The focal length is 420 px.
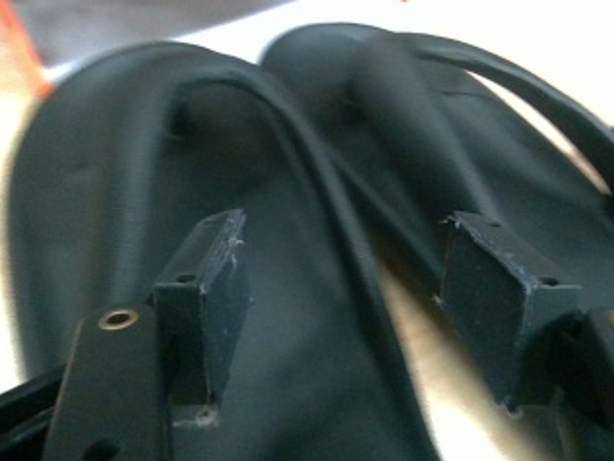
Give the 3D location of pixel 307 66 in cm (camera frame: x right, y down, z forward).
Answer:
(0.0, -9.0, 23.2)

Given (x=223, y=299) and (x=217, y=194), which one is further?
(x=217, y=194)

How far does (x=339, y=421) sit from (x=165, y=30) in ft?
0.79

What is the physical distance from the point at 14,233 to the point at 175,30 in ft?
0.52

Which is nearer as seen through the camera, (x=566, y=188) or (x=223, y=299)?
(x=223, y=299)

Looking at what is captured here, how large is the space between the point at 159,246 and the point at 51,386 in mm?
120

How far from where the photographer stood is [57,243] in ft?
0.55

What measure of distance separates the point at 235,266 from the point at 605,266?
0.17 meters

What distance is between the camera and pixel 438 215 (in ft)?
0.60

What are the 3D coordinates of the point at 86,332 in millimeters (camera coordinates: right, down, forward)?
(-34, 16, 65)

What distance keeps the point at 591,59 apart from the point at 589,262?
18.7 centimetres

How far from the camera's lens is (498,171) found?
0.21m

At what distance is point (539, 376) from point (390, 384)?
94mm

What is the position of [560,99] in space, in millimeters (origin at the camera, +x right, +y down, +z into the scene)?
(119, -61, 195)

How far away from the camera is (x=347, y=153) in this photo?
0.21 m

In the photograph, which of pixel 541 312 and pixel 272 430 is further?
pixel 272 430

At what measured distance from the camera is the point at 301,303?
175 millimetres

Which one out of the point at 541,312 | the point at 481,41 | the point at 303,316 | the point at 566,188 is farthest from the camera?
the point at 481,41

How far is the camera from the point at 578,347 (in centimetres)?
6.7

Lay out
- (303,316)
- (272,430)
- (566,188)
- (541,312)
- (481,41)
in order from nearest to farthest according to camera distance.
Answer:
(541,312) → (272,430) → (303,316) → (566,188) → (481,41)

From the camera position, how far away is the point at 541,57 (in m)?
0.29

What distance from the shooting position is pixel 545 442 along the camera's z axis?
0.15m

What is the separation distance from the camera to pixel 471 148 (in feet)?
0.69
